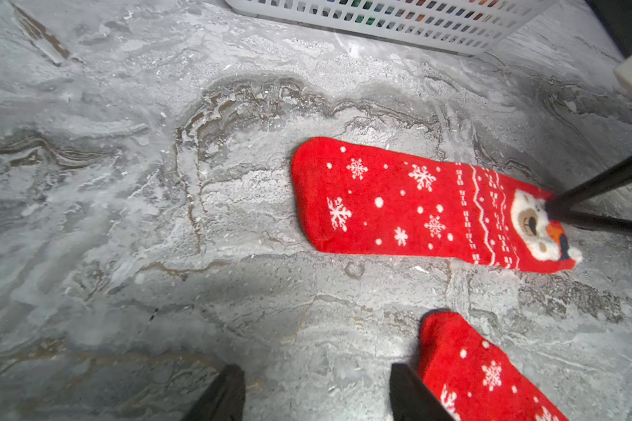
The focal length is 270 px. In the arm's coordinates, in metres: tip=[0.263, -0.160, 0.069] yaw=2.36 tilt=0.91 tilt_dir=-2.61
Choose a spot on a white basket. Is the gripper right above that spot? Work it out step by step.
White basket: pixel (457, 25)
Going straight down, the gripper lands at: (286, 371)
Gap right in the image ~ 0.140 m
Gap up in the image ~ 0.270 m
Image right, in the arm's axes = (cos(yaw), sin(yaw)) = (cos(2.36), sin(2.36)) = (-0.710, 0.704)
Image up, in the arm's axes = (-sin(yaw), cos(yaw)) = (-0.704, -0.710)
Move = gap right * image right + gap up * image up = 0.140 * (-0.710, 0.704) + 0.270 * (-0.704, -0.710) = (-0.289, -0.093) m
Target = tip + move = (0.263, -0.160) + (-0.289, -0.093) = (-0.026, -0.253) m
Length of the move = sqrt((-0.289)**2 + (-0.093)**2) = 0.304 m
Lined up (within 0.02 m)? 0.304 >= 0.02, so no
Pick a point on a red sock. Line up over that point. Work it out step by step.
Red sock: pixel (382, 202)
Going straight down, the gripper lands at: (286, 371)
Gap right in the image ~ 0.065 m
Gap up in the image ~ 0.104 m
Image right, in the arm's axes = (cos(yaw), sin(yaw)) = (cos(2.36), sin(2.36)) = (-0.710, 0.704)
Image up, in the arm's axes = (-sin(yaw), cos(yaw)) = (-0.704, -0.710)
Move = gap right * image right + gap up * image up = 0.065 * (-0.710, 0.704) + 0.104 * (-0.704, -0.710) = (-0.119, -0.028) m
Target = tip + move = (0.263, -0.160) + (-0.119, -0.028) = (0.144, -0.188) m
Length of the move = sqrt((-0.119)**2 + (-0.028)**2) = 0.122 m
Lined up before moving (within 0.02 m)? 0.122 >= 0.02, so no
